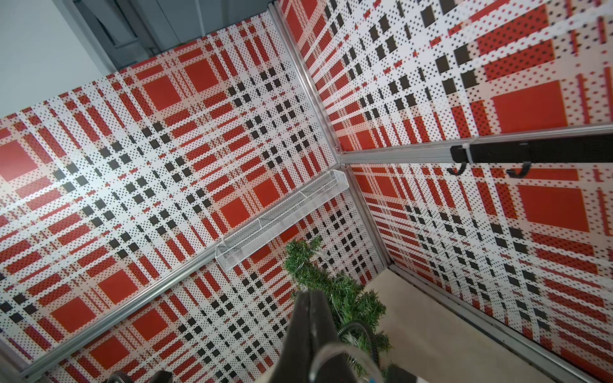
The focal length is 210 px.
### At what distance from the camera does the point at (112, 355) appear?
610 millimetres

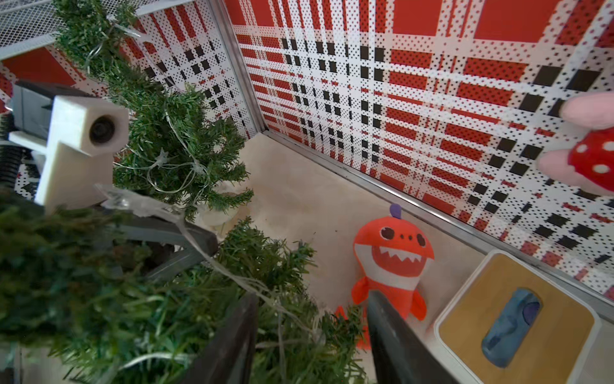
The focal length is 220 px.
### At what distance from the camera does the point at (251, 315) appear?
92 millimetres

